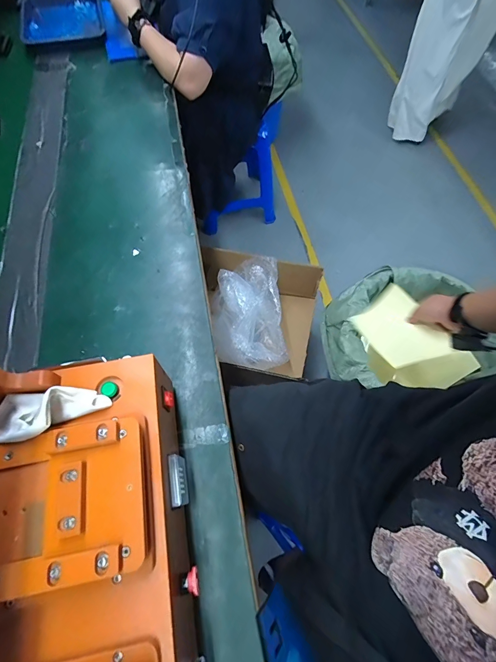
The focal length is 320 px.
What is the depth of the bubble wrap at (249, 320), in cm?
97.0
